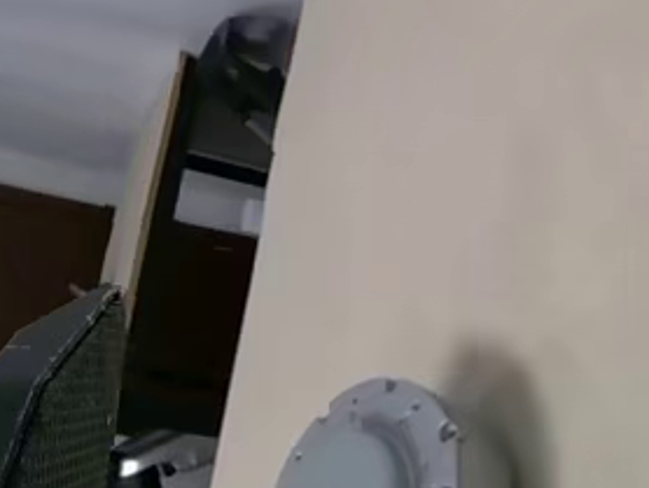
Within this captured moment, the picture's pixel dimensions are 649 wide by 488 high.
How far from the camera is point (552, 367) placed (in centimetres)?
29.3

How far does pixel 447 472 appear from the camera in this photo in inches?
10.32

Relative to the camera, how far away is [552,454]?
0.931ft

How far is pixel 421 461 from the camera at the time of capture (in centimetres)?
26.9

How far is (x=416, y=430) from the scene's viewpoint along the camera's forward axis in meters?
0.275

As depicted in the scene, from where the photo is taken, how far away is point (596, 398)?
26.9 centimetres

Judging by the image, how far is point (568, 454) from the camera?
0.906ft

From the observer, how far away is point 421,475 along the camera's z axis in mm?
267

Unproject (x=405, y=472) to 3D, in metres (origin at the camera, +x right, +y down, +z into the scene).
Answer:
(0.023, 0.065, 0.268)

